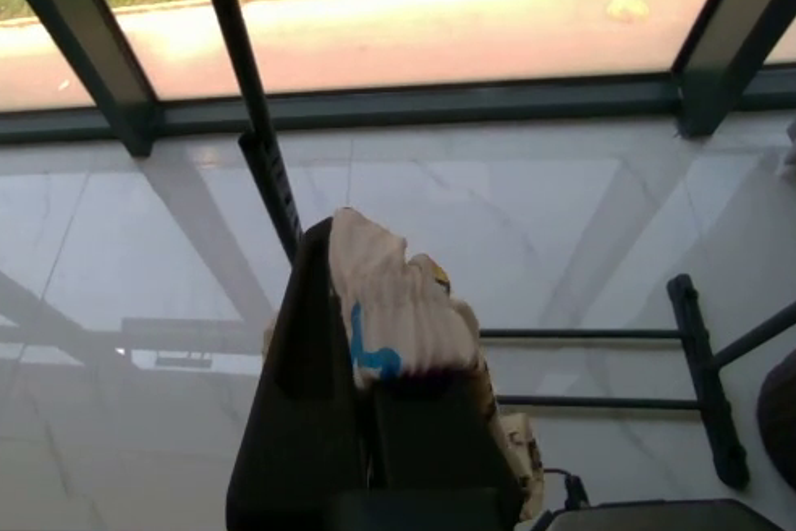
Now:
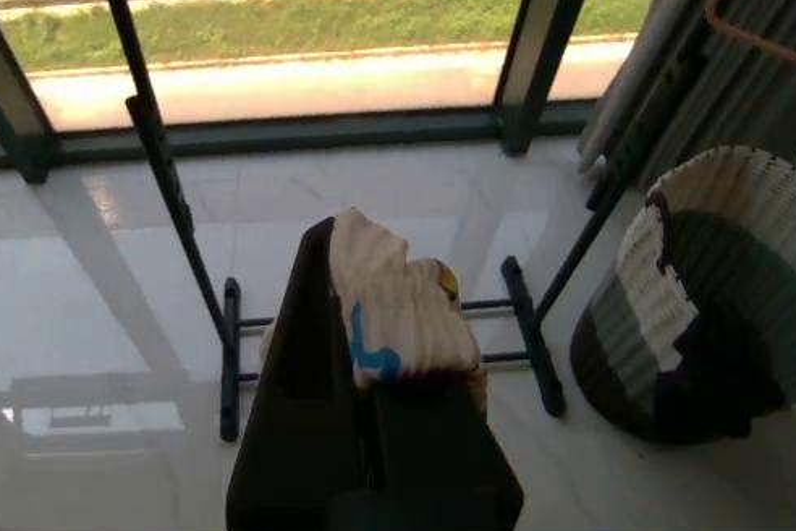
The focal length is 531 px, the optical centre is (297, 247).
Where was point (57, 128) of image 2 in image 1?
[161, 97]
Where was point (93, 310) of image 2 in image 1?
[196, 304]
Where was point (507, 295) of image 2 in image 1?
[674, 325]
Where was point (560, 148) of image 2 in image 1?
[763, 129]
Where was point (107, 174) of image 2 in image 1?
[213, 148]
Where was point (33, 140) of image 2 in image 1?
[136, 111]
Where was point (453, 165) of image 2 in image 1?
[615, 150]
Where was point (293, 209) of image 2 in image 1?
[411, 197]
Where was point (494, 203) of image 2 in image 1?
[664, 201]
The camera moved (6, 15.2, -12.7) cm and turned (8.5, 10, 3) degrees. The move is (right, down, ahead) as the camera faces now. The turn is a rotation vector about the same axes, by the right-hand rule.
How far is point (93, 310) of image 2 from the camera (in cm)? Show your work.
Same point in image 1: (196, 304)
Lens distortion: small
Without the rotation = (196, 304) rotated by (-8.5, -10, -3) degrees = (97, 399)
Shift in y = 399 - 310 = 89 px
Pixels from centre = 399 - 247 = 152 px
Depth = (focal length * move down - pixels from centre * move ahead) / shift = (531 * 15.2 - 152 * (-12.7)) / 89 = (8071.2 - (-1930.4)) / 89 = 10001.6 / 89 = 112.4 cm
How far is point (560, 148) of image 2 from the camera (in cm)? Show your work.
Same point in image 1: (763, 129)
Lens distortion: small
Without the rotation = (763, 129) rotated by (-8.5, -10, -3) degrees = (608, 200)
Shift in y = 200 - 148 = 52 px
Pixels from centre = 200 - 247 = -47 px
Depth = (focal length * move down - pixels from centre * move ahead) / shift = (531 * 15.2 - (-47) * (-12.7)) / 52 = (8071.2 - 596.9) / 52 = 7474.3 / 52 = 143.7 cm
